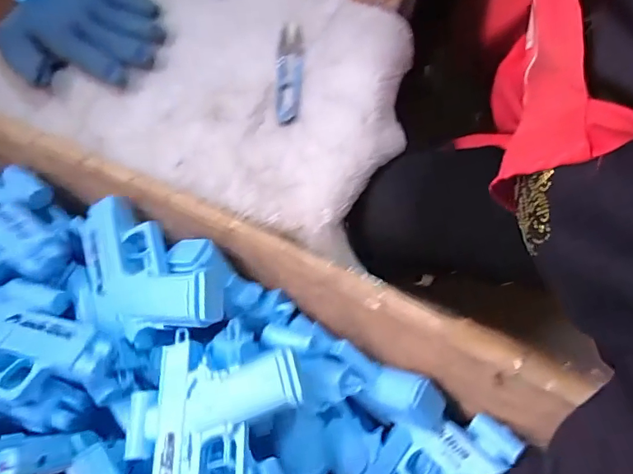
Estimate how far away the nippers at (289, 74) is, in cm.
41.7
